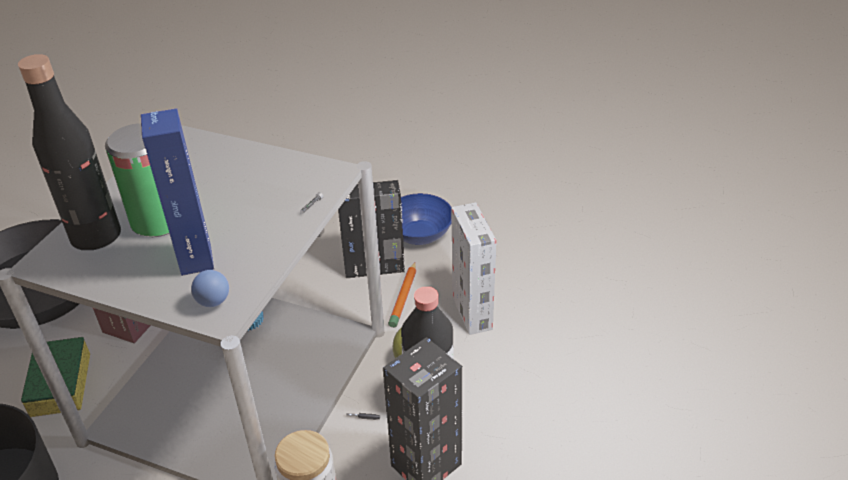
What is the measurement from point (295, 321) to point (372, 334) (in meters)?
0.124

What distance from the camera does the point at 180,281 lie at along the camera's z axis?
96.8 cm

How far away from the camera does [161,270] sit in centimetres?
98.2

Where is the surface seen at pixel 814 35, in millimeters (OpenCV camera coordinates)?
(904, -473, 2006)

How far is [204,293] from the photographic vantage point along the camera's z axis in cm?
90.9

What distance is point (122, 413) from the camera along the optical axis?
1212 millimetres

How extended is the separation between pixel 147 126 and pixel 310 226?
24.0 cm

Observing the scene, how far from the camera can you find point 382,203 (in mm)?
1333

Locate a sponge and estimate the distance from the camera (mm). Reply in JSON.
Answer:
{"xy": [71, 370], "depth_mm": 1240}

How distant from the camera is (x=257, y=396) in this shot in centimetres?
122.9

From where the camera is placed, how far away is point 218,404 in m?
1.220

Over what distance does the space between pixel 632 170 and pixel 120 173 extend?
0.989 m

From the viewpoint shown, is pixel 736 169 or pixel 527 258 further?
pixel 736 169

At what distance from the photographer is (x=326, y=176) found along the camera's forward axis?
1109 millimetres

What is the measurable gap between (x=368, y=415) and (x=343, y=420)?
36mm

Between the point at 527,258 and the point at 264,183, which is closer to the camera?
the point at 264,183

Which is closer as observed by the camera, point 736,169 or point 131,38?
point 736,169

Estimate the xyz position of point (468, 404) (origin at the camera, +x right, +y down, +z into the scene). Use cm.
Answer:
(6.3, 23.2, 122.4)
